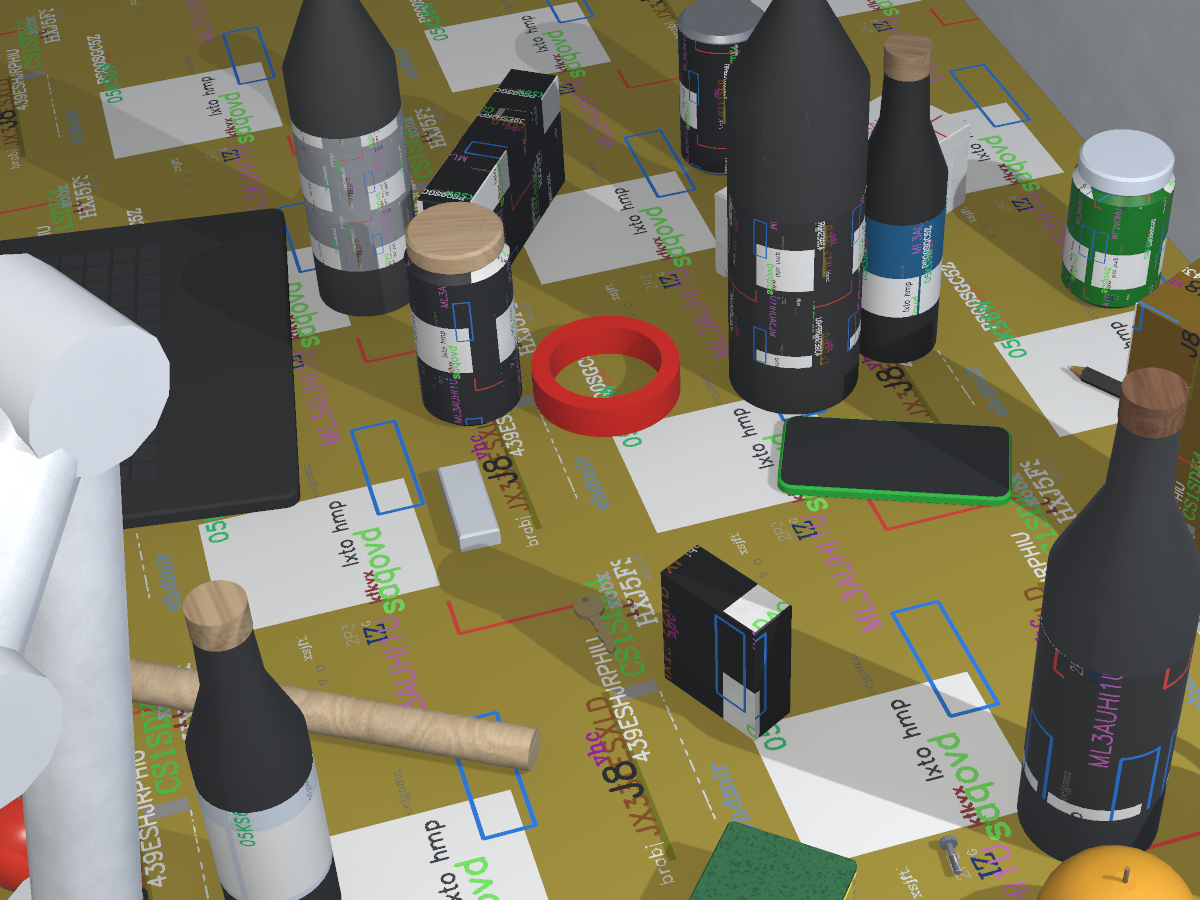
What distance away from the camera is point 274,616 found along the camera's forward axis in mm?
1323

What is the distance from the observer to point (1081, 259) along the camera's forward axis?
149.2cm

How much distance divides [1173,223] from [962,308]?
39.5 centimetres

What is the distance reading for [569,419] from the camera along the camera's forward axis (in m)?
1.432

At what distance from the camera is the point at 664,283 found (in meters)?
1.558

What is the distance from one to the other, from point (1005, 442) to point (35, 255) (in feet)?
2.368

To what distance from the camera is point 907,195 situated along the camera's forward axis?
4.547ft

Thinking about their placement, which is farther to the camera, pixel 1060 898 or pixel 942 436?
pixel 942 436

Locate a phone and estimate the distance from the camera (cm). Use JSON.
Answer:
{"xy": [896, 461], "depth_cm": 139.0}

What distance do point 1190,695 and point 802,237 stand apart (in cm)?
36.2

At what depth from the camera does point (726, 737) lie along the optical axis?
123.3 centimetres

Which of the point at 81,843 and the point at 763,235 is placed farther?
the point at 763,235

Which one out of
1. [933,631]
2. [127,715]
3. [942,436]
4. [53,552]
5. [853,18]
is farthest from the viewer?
[853,18]

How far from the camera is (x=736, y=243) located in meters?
1.379

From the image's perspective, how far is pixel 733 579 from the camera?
3.946 feet

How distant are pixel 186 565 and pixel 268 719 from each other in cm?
34.0

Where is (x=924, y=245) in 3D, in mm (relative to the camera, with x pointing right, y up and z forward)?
(212, 134, 1416)

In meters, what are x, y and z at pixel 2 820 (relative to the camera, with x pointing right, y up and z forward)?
(-0.314, -0.195, 1.139)
